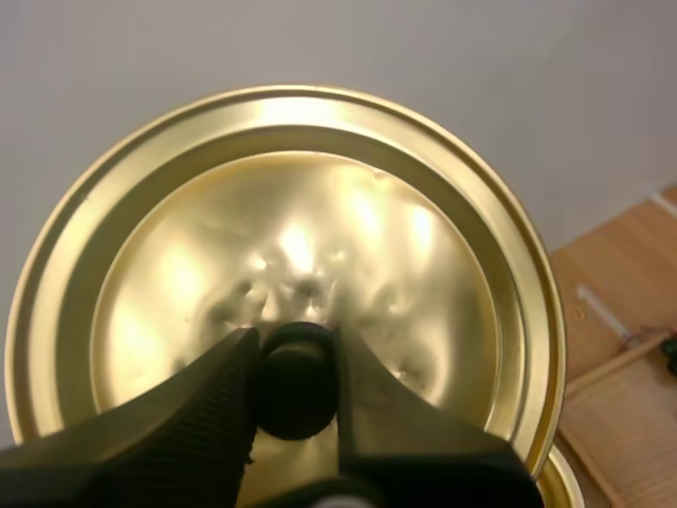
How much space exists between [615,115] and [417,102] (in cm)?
23.7

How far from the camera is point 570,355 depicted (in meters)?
0.47

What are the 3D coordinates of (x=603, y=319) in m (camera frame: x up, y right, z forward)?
(-0.078, 0.303, 0.480)

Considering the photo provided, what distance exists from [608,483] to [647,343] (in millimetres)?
151

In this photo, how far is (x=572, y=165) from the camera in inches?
16.39

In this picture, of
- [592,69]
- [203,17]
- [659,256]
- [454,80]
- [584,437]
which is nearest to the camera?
[203,17]

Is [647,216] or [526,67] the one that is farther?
[647,216]

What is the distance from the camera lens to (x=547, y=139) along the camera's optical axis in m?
0.37

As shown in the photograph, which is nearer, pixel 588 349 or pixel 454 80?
pixel 454 80

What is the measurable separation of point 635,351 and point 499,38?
0.36 m

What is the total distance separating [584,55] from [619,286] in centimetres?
30.4

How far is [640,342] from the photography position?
45.2cm

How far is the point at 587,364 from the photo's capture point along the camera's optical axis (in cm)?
45.9

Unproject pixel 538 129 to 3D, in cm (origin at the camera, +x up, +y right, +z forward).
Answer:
(10.6, 16.6, 35.2)

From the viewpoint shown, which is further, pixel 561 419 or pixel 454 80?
pixel 561 419

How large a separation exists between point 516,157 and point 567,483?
286mm

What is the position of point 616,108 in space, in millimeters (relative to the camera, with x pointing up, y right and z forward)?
(134, 250, 378)

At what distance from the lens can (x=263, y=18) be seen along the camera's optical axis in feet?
0.71

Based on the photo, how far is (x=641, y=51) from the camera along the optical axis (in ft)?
1.10

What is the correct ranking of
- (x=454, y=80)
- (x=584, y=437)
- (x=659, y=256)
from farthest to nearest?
(x=659, y=256)
(x=584, y=437)
(x=454, y=80)

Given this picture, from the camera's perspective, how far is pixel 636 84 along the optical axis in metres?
0.37

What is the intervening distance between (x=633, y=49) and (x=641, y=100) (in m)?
0.08

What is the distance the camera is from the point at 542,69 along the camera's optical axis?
0.995 feet
